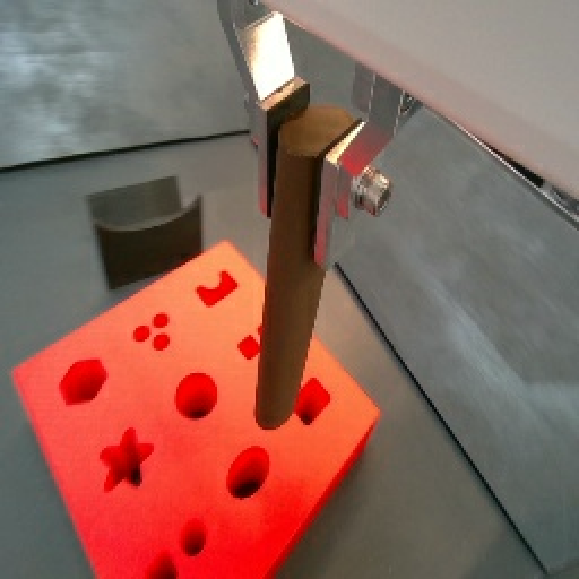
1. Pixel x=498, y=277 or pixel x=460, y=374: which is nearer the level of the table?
pixel x=460, y=374
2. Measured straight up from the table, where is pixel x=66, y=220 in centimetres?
0.0
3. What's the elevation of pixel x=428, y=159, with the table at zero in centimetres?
11.2
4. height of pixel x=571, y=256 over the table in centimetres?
12.9
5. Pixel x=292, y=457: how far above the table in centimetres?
4.8
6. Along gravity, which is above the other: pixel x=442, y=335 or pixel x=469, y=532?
pixel x=442, y=335
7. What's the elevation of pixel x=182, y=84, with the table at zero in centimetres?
5.7
